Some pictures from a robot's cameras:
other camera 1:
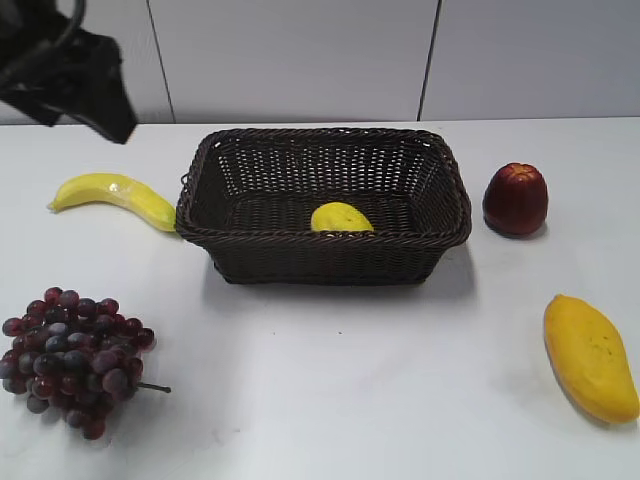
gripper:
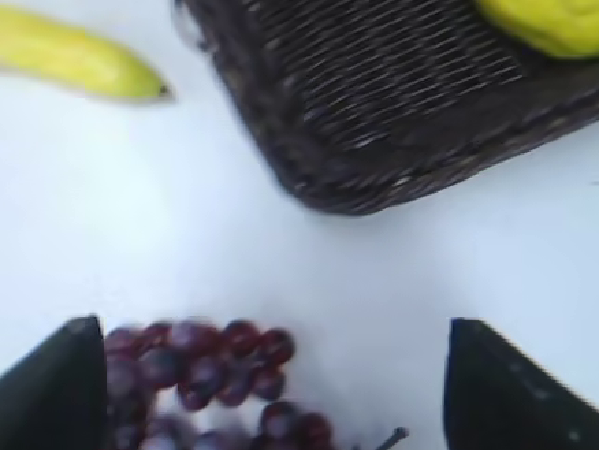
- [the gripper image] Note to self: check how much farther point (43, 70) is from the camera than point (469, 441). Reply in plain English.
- It's 8.1 inches farther away.
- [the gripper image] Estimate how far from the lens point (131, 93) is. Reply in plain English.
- Roughly 12.6 inches from the viewpoint.
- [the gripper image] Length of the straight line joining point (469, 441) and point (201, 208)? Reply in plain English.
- ~9.8 inches
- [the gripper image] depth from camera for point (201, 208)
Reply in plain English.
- Depth: 13.5 inches.
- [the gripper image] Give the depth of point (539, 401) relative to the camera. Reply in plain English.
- Estimated at 3.6 inches.
